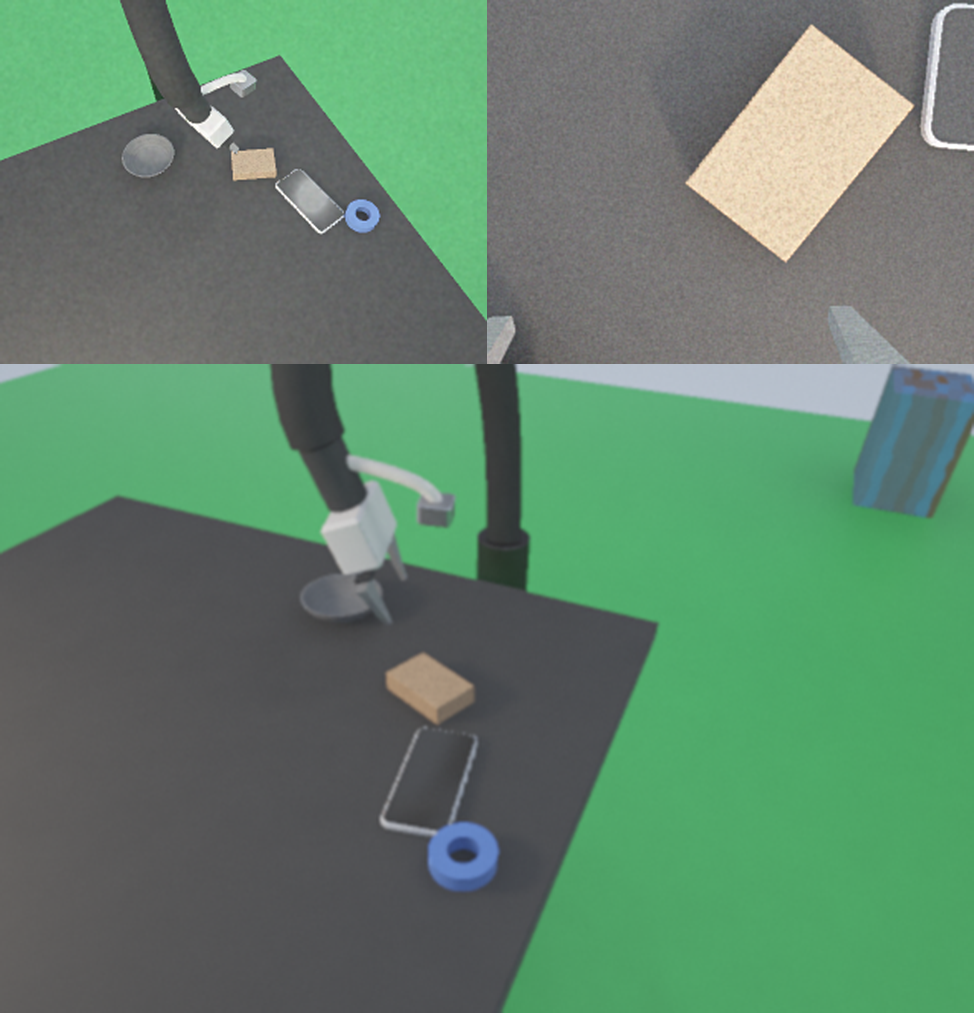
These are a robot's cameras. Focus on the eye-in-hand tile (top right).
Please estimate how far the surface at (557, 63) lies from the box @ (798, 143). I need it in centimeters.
13.3 centimeters
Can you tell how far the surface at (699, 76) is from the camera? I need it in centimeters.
21.2 centimeters
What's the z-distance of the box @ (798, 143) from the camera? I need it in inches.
7.5 inches
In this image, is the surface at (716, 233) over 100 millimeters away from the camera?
yes
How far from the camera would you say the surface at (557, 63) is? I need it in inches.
8.2 inches
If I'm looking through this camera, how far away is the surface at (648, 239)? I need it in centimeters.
22.2 centimeters
